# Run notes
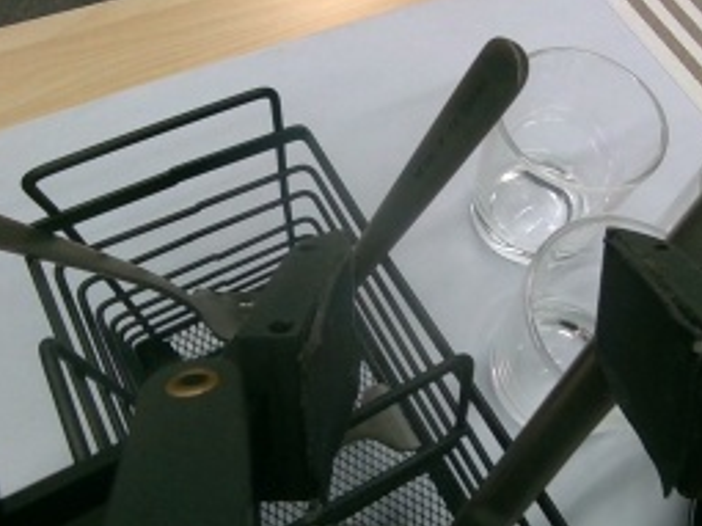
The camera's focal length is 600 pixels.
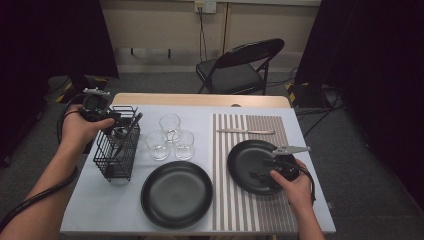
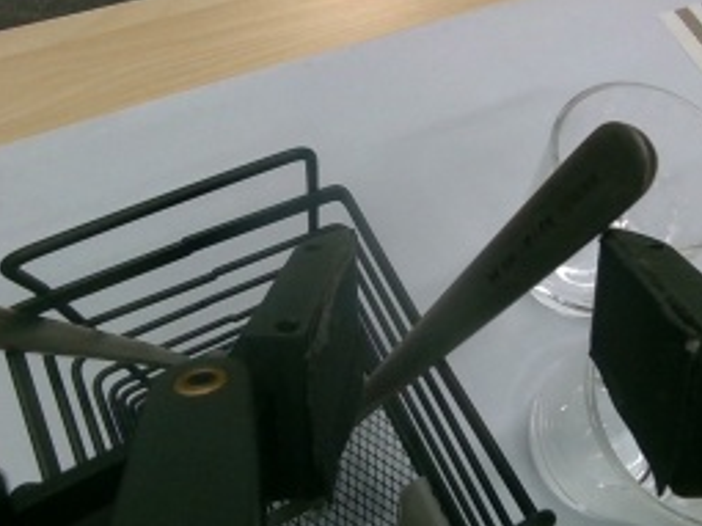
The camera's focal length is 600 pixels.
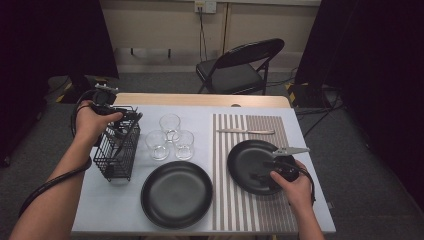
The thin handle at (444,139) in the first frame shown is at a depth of five inches.
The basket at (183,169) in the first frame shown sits seven inches from the camera.
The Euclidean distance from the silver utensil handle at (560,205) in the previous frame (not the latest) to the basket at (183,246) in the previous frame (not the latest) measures three inches.
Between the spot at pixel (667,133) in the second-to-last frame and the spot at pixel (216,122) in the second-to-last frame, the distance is eight inches.
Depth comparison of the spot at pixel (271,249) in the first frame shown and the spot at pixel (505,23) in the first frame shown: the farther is the spot at pixel (505,23) in the first frame shown.
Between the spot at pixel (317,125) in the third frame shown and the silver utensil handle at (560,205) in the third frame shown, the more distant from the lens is the spot at pixel (317,125) in the third frame shown.
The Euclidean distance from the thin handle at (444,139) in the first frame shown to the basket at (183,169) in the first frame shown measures three inches.
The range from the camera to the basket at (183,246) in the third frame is six inches.
